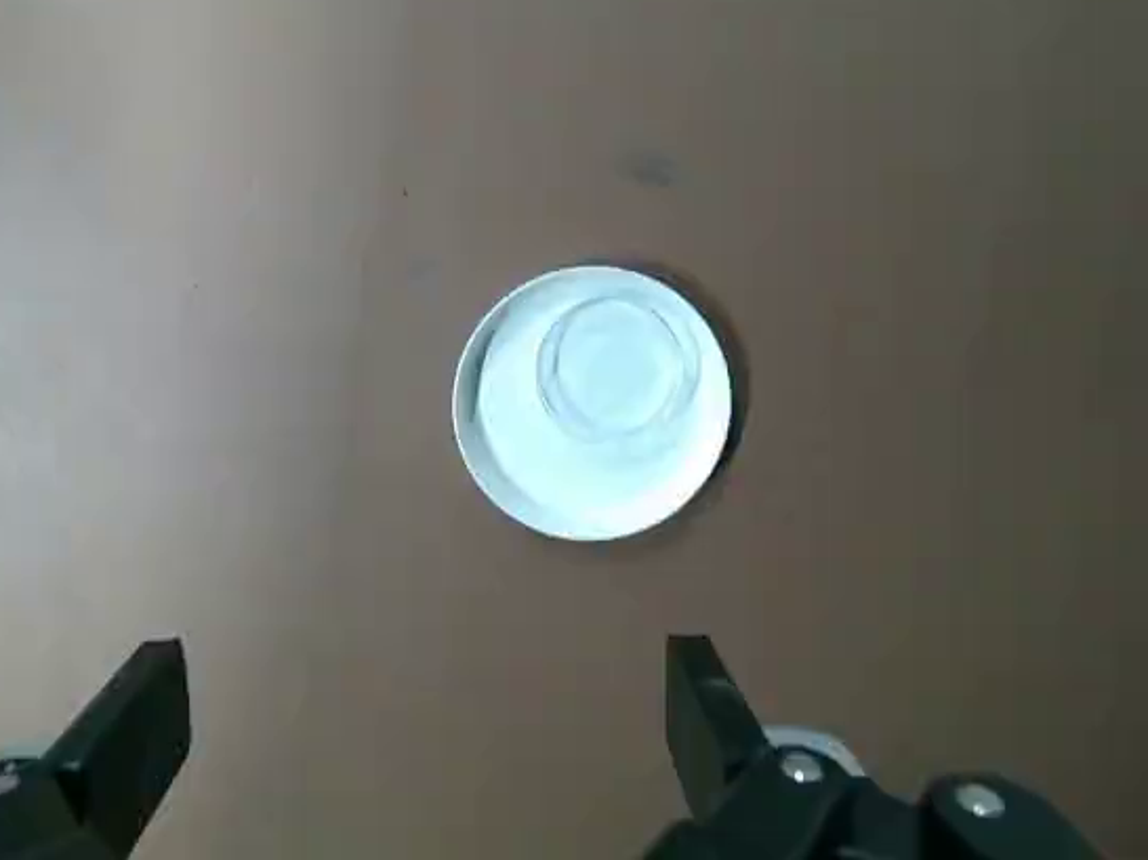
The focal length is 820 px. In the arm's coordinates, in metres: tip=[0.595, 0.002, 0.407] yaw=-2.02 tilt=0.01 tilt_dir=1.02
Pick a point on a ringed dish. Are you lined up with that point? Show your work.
Ringed dish: pixel (593, 400)
Where the gripper would land: (474, 372)
Error right in the picture: about 0.081 m
Error up in the picture: about -0.020 m
Picture right, in the arm's axes = (cos(yaw), sin(yaw)) = (cos(-2.02), sin(-2.02)) = (-0.434, -0.901)
Picture up, in the arm's axes = (-sin(yaw), cos(yaw)) = (0.901, -0.434)
Move = error right * picture right + error up * picture up = 0.081 * (-0.434, -0.901) + (-0.020) * (0.901, -0.434) = (-0.053, -0.064) m
Goal = tip + move = (0.595, 0.002) + (-0.053, -0.064) = (0.542, -0.062) m
Distance to move = sqrt((-0.053)^2 + (-0.064)^2) = 0.083 m
Lined up (within 0.02 m)? 0.083 >= 0.02, so no
